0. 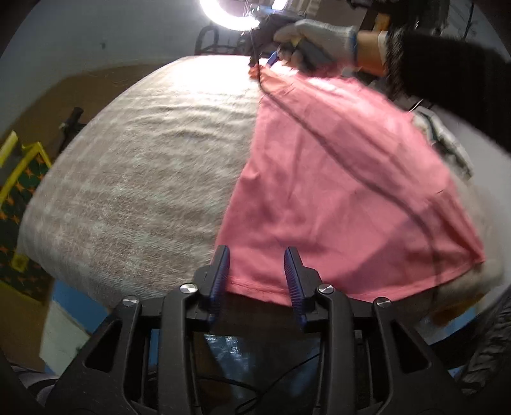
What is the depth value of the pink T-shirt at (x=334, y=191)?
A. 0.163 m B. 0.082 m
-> A
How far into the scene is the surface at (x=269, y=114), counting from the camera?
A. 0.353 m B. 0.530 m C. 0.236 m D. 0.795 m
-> C
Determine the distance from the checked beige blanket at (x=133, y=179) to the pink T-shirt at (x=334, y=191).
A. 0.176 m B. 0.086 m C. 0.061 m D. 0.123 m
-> A
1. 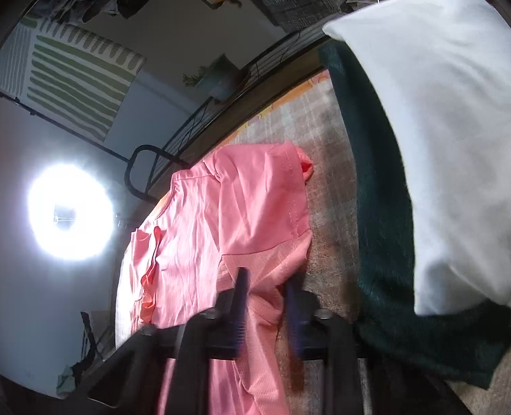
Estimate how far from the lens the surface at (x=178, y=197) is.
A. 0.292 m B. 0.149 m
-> A
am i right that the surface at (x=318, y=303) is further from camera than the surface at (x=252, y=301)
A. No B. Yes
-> A
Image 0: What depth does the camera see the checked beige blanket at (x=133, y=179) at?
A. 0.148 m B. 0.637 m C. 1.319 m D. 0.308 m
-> A
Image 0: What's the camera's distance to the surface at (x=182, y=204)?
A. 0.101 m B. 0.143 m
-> B
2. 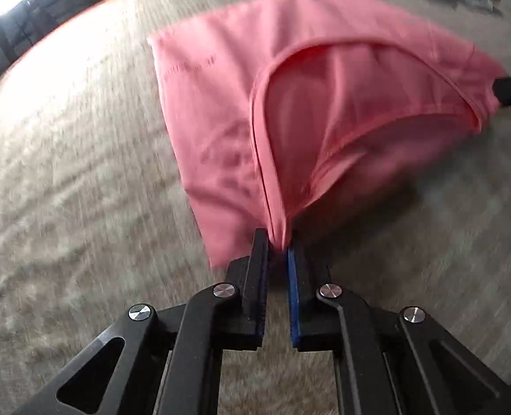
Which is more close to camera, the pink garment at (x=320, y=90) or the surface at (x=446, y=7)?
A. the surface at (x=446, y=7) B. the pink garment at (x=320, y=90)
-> B
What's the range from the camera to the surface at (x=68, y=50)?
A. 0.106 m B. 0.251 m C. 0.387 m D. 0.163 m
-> B
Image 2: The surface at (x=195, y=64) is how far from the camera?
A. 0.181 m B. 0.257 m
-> A
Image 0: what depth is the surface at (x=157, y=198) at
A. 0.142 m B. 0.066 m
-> A
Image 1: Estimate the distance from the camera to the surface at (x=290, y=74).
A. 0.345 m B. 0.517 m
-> B
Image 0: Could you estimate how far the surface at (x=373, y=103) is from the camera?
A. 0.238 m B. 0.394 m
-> B
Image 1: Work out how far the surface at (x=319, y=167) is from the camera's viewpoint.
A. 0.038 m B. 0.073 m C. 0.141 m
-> C
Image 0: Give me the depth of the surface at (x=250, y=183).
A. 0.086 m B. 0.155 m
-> B
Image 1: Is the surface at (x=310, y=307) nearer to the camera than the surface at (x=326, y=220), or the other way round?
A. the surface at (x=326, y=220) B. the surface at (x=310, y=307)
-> B
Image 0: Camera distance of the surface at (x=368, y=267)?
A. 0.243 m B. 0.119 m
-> B
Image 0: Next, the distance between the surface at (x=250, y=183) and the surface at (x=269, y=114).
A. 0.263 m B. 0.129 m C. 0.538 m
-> B
